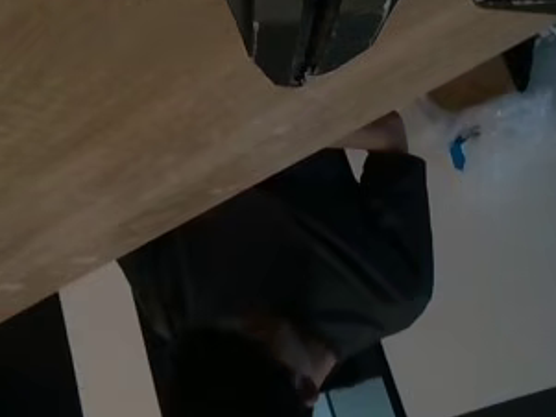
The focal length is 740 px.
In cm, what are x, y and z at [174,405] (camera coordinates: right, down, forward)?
(-14.0, 26.5, 100.2)

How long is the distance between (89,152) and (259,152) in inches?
6.63

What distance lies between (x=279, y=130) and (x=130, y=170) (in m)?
0.13

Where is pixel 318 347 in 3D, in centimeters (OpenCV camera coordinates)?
(5.9, 20.6, 110.4)

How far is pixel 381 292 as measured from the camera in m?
1.08

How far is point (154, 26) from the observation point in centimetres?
43.4

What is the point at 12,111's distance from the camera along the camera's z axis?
1.570ft

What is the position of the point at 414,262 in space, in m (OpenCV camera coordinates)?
(0.199, 0.080, 1.096)

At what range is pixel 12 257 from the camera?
748mm

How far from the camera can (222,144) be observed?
2.090 ft

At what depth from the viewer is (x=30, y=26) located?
39.8 centimetres

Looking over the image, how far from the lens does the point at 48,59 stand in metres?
0.43

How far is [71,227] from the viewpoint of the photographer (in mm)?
717

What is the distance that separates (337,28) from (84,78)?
0.41m

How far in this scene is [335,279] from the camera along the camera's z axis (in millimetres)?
1091

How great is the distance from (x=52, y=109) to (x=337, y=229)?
634mm
